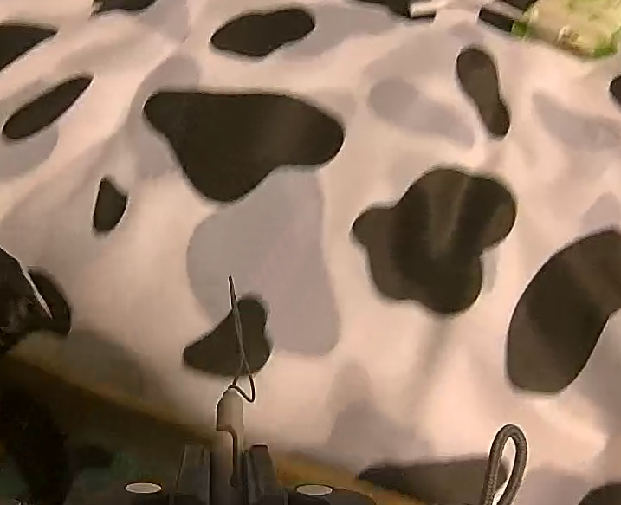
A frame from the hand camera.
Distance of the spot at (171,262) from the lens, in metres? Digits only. 0.29
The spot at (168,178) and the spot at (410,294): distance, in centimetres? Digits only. 13
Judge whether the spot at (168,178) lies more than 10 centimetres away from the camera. Yes
